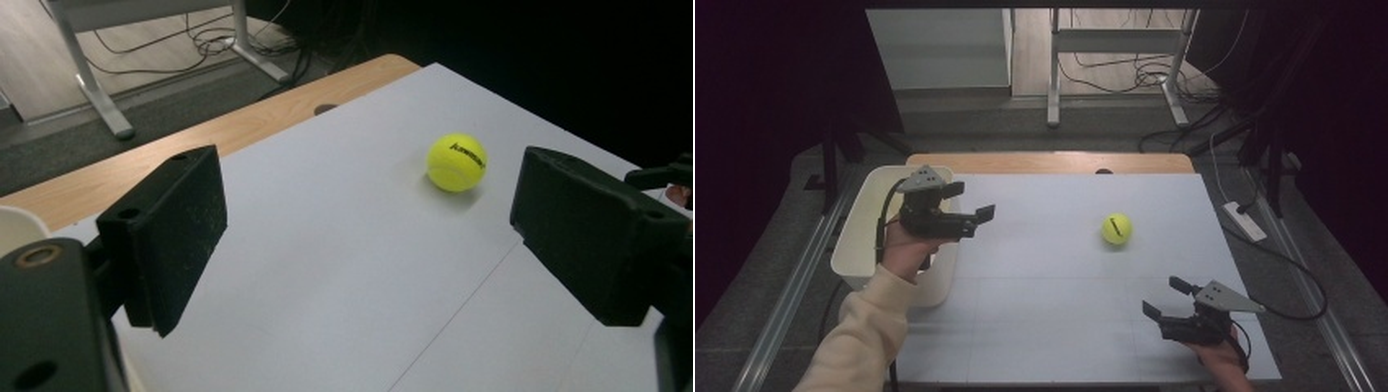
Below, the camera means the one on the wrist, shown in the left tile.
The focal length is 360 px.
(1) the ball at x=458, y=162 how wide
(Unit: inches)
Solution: I'd put it at 2.5 in.
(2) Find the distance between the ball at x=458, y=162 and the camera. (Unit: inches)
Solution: Roughly 14.9 in from the viewpoint.
